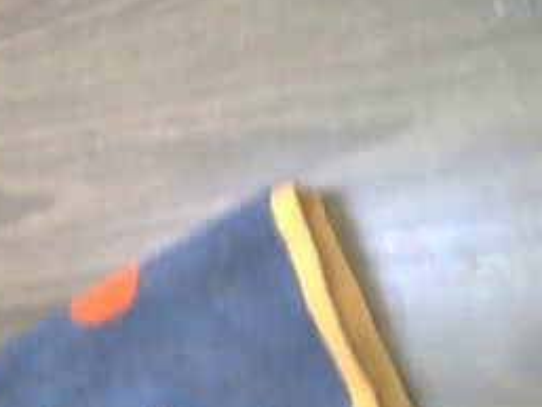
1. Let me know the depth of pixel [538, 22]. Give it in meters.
0.231 m.
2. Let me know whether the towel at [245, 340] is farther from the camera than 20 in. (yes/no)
No.
